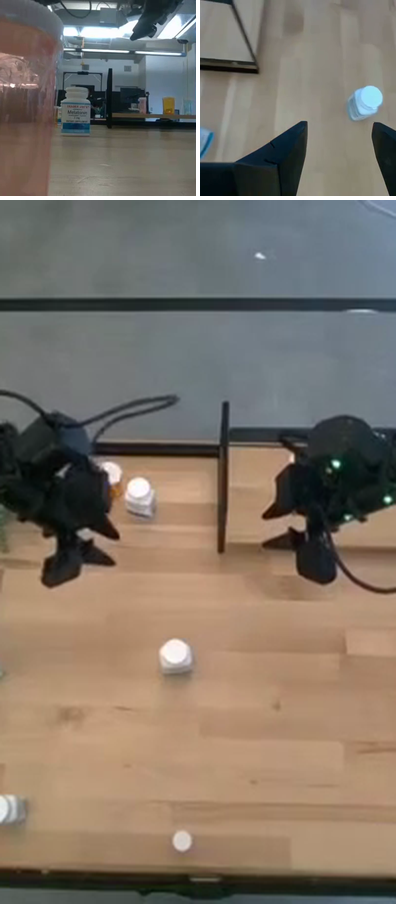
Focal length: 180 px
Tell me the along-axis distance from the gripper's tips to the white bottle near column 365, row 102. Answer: 17.6 centimeters
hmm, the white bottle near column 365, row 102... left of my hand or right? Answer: Right
